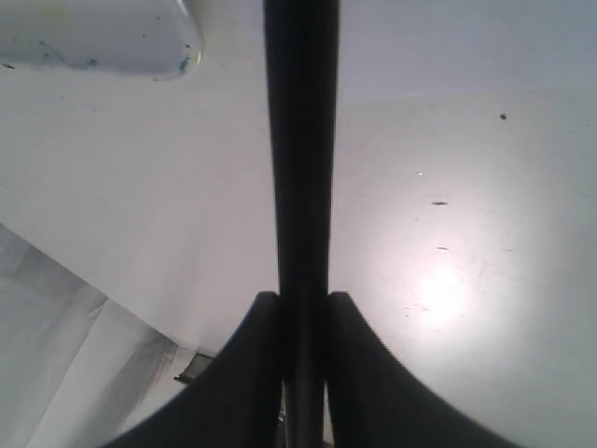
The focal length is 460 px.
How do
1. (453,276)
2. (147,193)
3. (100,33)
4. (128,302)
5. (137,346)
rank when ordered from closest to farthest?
(100,33), (453,276), (147,193), (128,302), (137,346)

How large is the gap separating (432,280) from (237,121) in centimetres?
14.4

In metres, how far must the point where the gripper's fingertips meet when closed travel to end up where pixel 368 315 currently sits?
0.25

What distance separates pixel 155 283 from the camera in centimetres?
55.3

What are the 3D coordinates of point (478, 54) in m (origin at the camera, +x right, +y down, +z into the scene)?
(0.052, -0.042, 0.132)

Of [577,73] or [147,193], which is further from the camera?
[147,193]

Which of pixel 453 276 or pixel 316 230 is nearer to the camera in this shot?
pixel 316 230

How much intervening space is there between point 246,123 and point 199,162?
59mm

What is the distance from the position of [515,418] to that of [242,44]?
0.45 m

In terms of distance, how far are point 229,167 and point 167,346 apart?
965mm

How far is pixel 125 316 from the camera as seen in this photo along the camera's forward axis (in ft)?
3.07

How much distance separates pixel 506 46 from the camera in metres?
0.13

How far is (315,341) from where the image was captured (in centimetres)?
10.8

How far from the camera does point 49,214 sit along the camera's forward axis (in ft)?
1.53

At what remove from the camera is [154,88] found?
207 millimetres

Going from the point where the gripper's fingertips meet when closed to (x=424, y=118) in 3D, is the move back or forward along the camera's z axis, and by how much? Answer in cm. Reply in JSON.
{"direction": "forward", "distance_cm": 4.1}

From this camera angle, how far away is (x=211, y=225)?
0.32 m

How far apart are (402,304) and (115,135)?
0.690 ft

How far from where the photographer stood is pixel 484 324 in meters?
0.29

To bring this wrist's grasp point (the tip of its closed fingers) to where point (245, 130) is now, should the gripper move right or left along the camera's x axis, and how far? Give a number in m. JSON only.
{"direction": "left", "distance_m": 0.025}

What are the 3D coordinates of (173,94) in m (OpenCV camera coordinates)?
(-0.055, -0.048, 0.206)

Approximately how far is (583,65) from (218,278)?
0.36 metres

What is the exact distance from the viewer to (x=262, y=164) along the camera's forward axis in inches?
8.92

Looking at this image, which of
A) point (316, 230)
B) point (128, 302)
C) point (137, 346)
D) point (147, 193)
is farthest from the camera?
point (137, 346)

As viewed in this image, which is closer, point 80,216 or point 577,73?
point 577,73

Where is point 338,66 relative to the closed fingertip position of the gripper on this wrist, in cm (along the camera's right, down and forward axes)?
(1.2, -7.6, 3.0)

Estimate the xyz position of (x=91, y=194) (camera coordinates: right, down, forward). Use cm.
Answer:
(-16.2, -0.7, 36.4)
